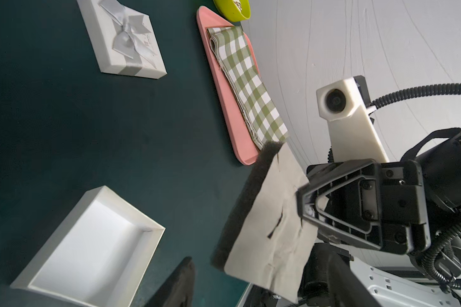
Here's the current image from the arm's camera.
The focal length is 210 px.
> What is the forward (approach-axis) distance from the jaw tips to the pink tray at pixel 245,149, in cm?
33.6
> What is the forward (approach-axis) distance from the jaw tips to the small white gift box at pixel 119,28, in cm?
19.7
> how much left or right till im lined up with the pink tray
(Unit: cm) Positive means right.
-3.2
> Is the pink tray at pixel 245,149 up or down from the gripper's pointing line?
down
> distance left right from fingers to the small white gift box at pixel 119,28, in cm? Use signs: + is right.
-15.2
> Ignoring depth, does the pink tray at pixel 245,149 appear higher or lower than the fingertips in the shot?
higher
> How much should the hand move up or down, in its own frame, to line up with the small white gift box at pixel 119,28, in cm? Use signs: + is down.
-9.4
